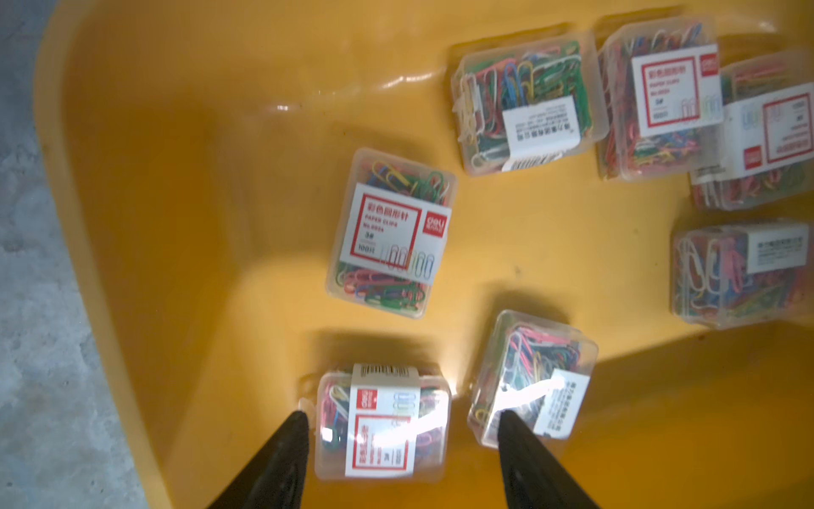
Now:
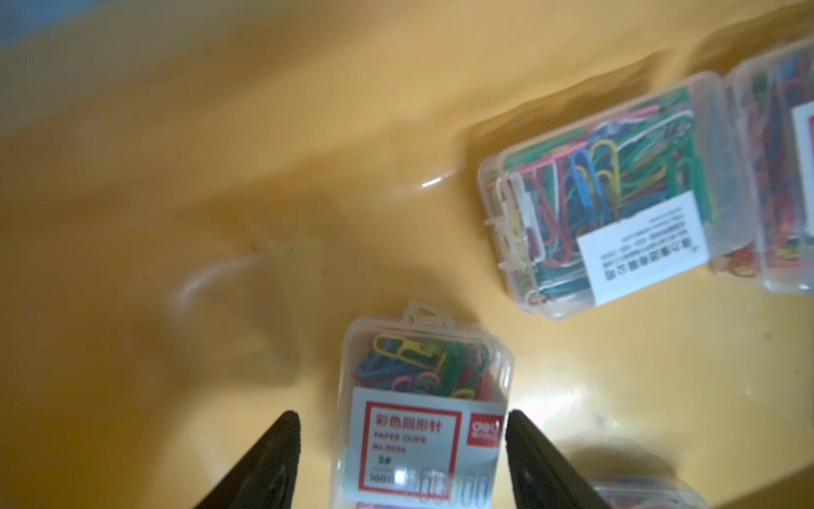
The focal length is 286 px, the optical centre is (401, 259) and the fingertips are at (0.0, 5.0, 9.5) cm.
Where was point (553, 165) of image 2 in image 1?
[494, 72]
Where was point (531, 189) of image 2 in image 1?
[481, 86]
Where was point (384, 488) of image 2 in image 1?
[367, 255]
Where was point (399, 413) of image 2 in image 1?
[382, 204]
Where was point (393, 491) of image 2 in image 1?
[372, 258]
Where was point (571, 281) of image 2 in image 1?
[500, 150]
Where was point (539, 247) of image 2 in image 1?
[482, 123]
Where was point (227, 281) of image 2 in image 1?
[280, 122]
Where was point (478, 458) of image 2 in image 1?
[428, 243]
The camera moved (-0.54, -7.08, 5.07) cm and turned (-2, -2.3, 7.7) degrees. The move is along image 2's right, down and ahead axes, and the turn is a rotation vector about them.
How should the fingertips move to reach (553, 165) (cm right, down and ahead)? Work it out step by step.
Same point in image 1: (494, 72)
Lens distortion: small, but non-square pixels can throw off triangulation
Estimated depth ≈ 8.2 cm
Right of the camera = (x - centre x) × depth / focal length = (553 - 401) × 8.2 / 286 = 4.4 cm
Down from the camera = (y - centre y) × depth / focal length = (165 - 259) × 8.2 / 286 = -2.7 cm
Offset = (right, down, depth) - fingertips = (4.4, -2.7, 8.2) - (0.0, 5.0, 9.5) = (4.4, -7.7, -1.3) cm
Would the fingertips close on that exact spot? no
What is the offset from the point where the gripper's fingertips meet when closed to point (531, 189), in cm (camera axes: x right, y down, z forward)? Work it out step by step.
Same point in image 1: (481, 86)
Lens distortion: small, but non-square pixels can throw off triangulation
Estimated depth ≈ 8.3 cm
Right of the camera = (x - centre x) × depth / focal length = (531 - 401) × 8.3 / 286 = 3.8 cm
Down from the camera = (y - centre y) × depth / focal length = (189 - 259) × 8.3 / 286 = -2.0 cm
Offset = (right, down, depth) - fingertips = (3.8, -2.0, 8.3) - (0.0, 5.0, 9.5) = (3.8, -7.0, -1.2) cm
Would the fingertips close on that exact spot? no
